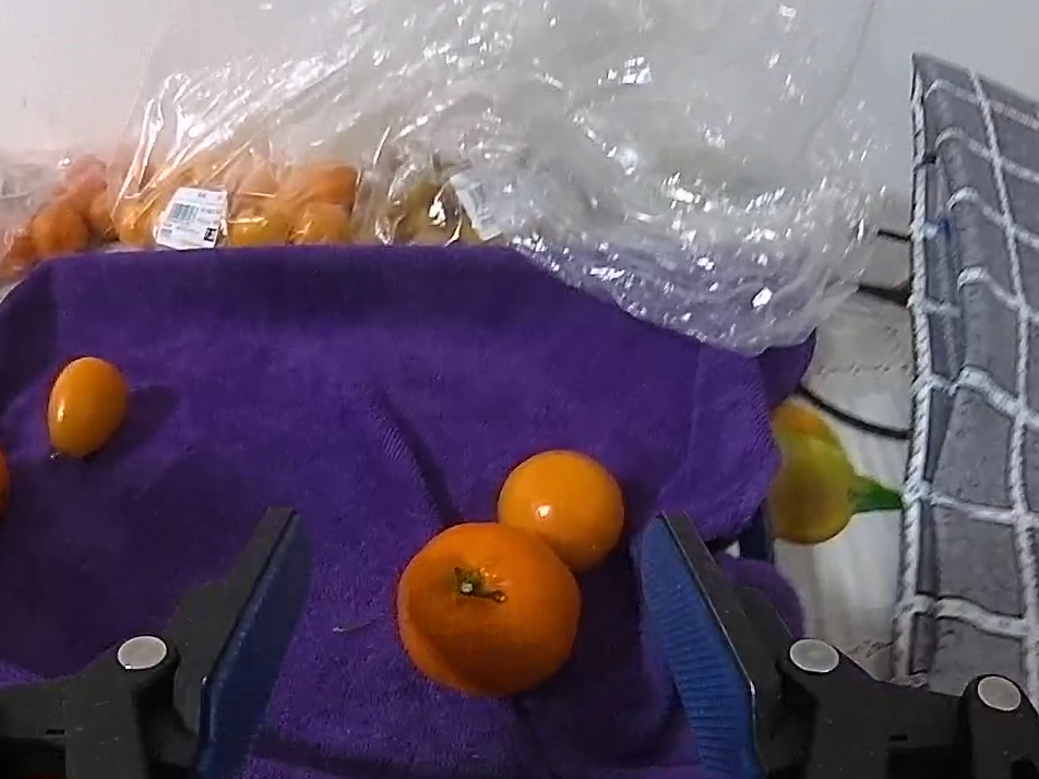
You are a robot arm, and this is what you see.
### For my lab report, what is the width of the round orange fruit located at (489,609)?
(A) 0.8 in
(B) 0.2 in
(C) 0.4 in
(D) 1.6 in
D

### Need depth of the towel located at (373,392) from the camera.
(A) 17.5 in
(B) 5.5 in
(C) 9.8 in
(D) 31.2 in
C

### What's the depth of the round orange fruit located at (489,609) in this frame?
(A) 5.3 in
(B) 8.7 in
A

